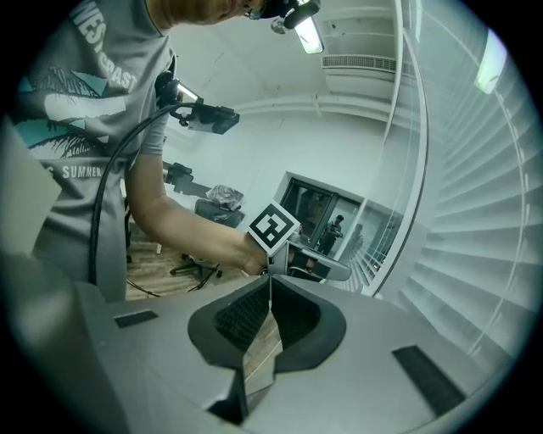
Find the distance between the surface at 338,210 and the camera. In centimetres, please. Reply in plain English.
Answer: Its depth is about 187 centimetres.
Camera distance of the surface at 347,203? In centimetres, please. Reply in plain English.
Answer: The surface at 347,203 sits about 181 centimetres away.
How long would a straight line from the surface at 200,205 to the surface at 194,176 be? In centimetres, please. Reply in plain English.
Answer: Somewhere around 352 centimetres.
